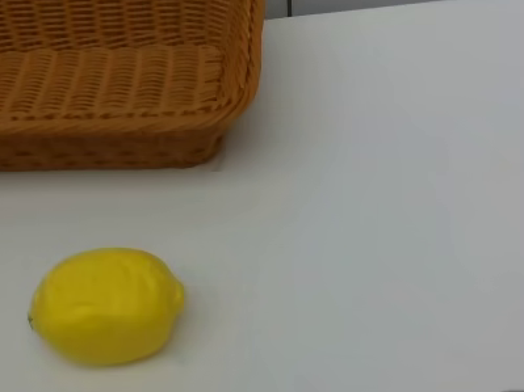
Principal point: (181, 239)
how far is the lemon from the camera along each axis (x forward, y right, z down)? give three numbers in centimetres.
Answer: (42.1, -3.8, 3.5)
